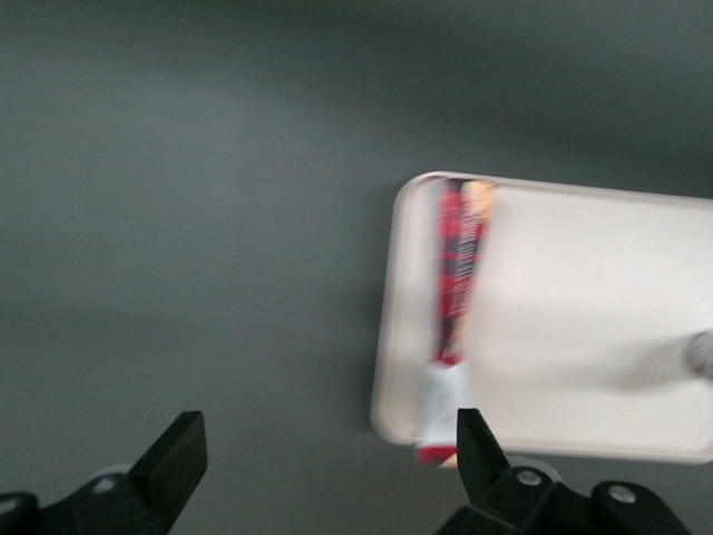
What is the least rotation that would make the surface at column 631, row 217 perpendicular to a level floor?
89°
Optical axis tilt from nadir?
8°
